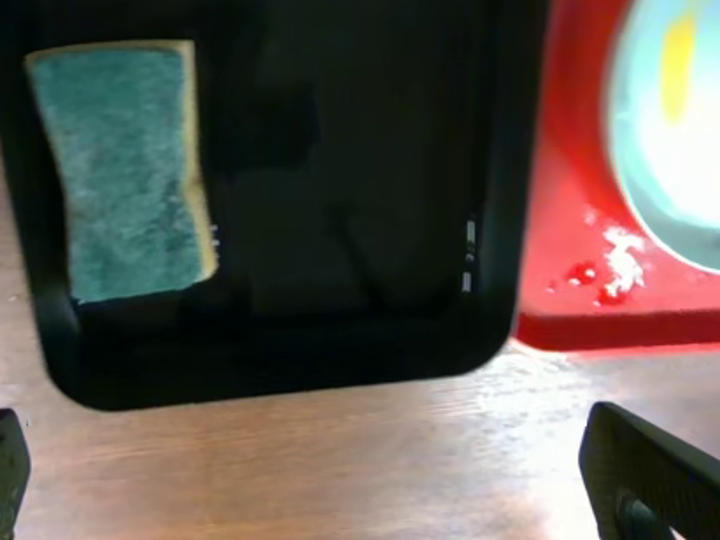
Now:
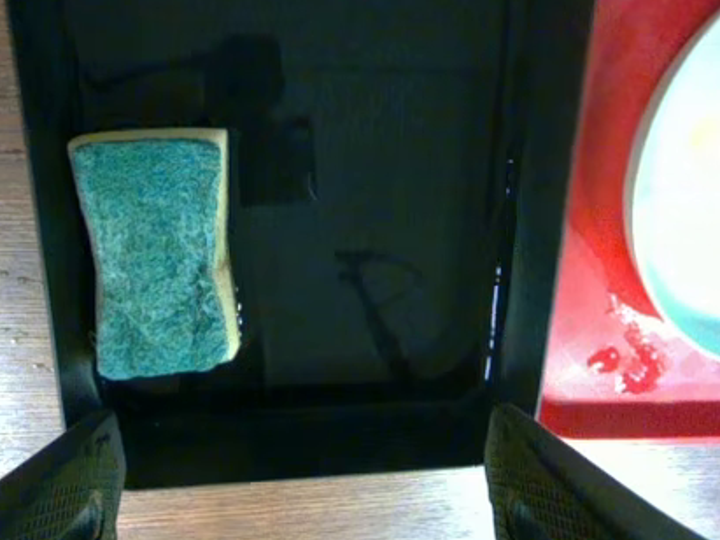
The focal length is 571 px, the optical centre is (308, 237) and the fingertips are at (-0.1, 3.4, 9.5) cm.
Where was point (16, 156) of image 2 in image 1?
out of view
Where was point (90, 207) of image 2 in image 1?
[52, 123]
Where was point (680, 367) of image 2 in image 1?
[658, 279]
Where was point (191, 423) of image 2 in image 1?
[173, 349]
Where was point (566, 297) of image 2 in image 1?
[541, 212]
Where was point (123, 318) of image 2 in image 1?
[94, 238]
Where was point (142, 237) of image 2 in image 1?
[109, 151]
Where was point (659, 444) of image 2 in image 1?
[638, 355]
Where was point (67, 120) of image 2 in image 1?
[25, 36]
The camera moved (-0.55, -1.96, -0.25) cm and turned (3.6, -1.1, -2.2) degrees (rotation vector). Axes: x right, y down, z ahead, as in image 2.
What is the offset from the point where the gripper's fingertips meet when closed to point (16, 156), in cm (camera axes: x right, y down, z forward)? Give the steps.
Match in image 1: out of view, so can't triangulate
Depth ≈ 22.2 cm
Right of the camera = (x - centre x) × depth / focal length = (16 - 308) × 22.2 / 571 = -11.4 cm
Down from the camera = (y - centre y) × depth / focal length = (156 - 237) × 22.2 / 571 = -3.1 cm
From the fingertips = (right, down, depth) - fingertips = (-11.4, -3.1, 22.2) - (-0.1, 3.4, 9.5) = (-11.3, -6.5, 12.7) cm
Is that point where the fingertips would close? no
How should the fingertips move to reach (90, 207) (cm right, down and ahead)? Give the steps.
Match in image 1: (52, 123)
Lens distortion: small
With the camera's turn undone = (52, 123) rotated by (-3.6, 1.1, 2.2) degrees = (72, 151)
Shift in y = 151 - 207 = -56 px
Pixels from centre = 151 - 237 = -86 px
Depth = (focal length × move down - pixels from centre × move ahead) / shift = (571 × (-1.96) - (-86) × (-0.25)) / (-56) = (-1119.16 - 21.5) / (-56) = -1140.66 / (-56) = 20.4 cm
Right of the camera = (x - centre x) × depth / focal length = (90 - 308) × 20.4 / 571 = -7.8 cm
Down from the camera = (y - centre y) × depth / focal length = (207 - 237) × 20.4 / 571 = -1.1 cm
From the fingertips = (right, down, depth) - fingertips = (-7.8, -1.1, 20.4) - (-0.1, 3.4, 9.5) = (-7.7, -4.5, 10.9) cm
Is that point where the fingertips would close? no
